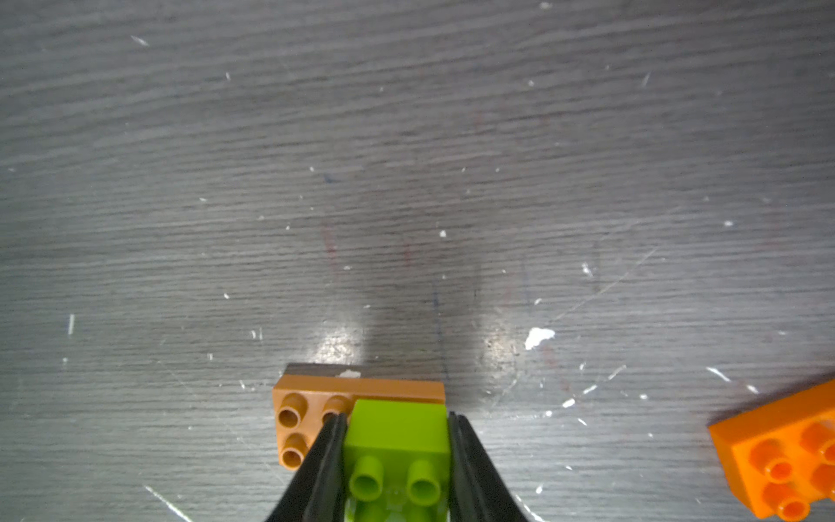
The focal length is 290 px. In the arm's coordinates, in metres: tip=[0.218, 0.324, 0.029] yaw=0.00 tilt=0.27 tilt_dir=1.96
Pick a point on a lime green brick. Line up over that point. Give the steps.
Lime green brick: at (395, 448)
Spot straight below the gripper: (408, 429)
Gap right in the image ≈ -0.002 m
Gap up in the image ≈ 0.008 m (measured in the arm's xy plane; from this camera angle, the point appears below the landing spot)
Image right, in the arm's axes = (cos(yaw), sin(yaw)) = (cos(0.00), sin(0.00)) = (1.000, 0.000)
Image up, in the arm's axes = (-sin(yaw), cos(yaw)) = (0.000, 1.000)
Move = gap right × image right + gap up × image up = -0.002 × (1.000, 0.000) + 0.008 × (0.000, 1.000) = (-0.002, 0.008) m
Goal = tip + move = (0.218, 0.324) + (-0.002, 0.008) = (0.216, 0.332) m
Distance to move = √((-0.002)² + 0.008²) = 0.008 m
Already lined up (within 0.02 m)? 0.008 < 0.02, so yes
